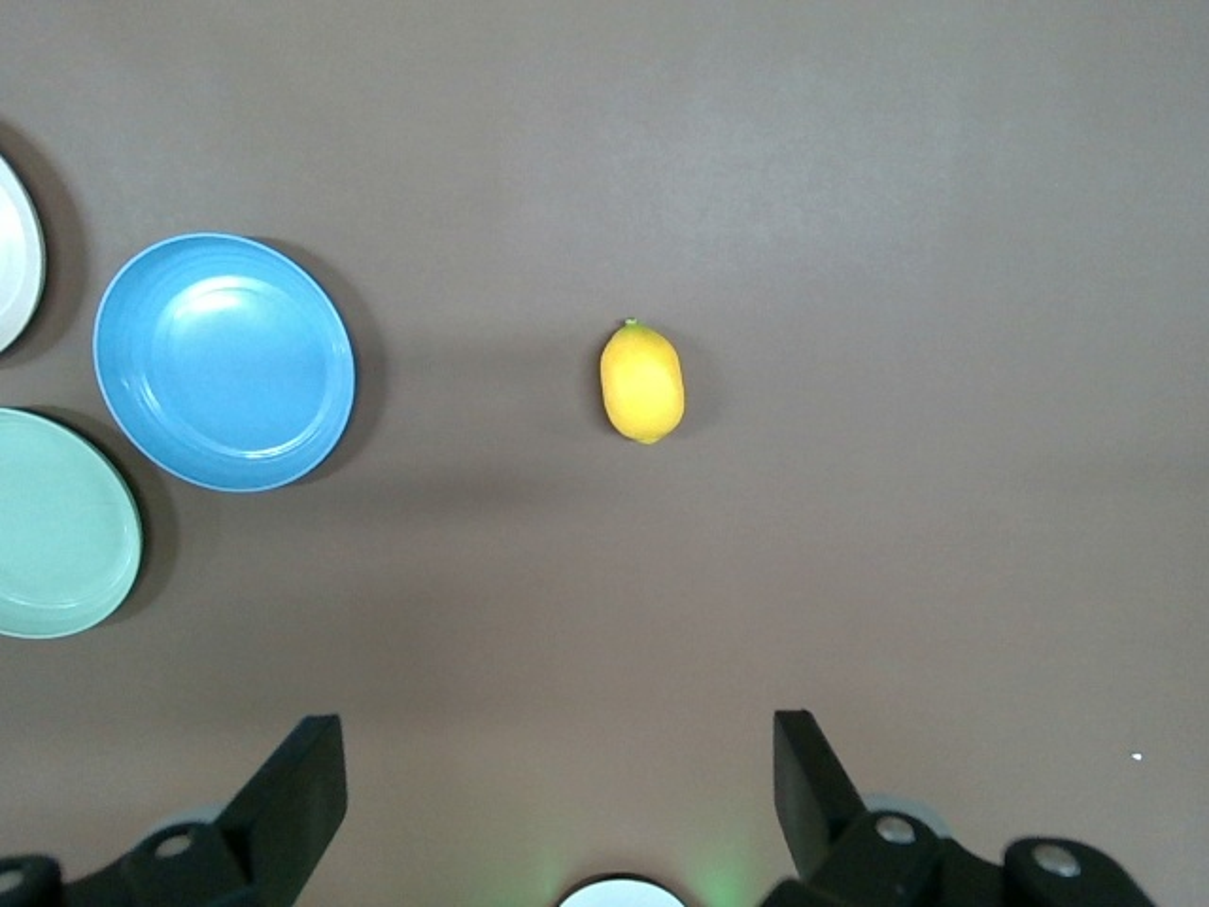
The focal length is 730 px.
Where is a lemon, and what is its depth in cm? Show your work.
Pixel: (639, 363)
Endpoints: (642, 325), (642, 443)
Span in the image = 443 - 325 = 118 px
Actual span ≈ 8.7 cm
Distance = focal length * actual span / span in the image = 730 * 8.7 / 118 = 53.8 cm
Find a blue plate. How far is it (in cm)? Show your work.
Pixel: (220, 344)
Endpoints: (95, 362), (354, 362)
Span in the image = 354 - 95 = 259 px
Actual span ≈ 20.3 cm
Distance = focal length * actual span / span in the image = 730 * 20.3 / 259 = 57.2 cm
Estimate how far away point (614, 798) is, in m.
0.692
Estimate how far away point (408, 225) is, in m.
0.561
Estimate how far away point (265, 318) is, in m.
0.575
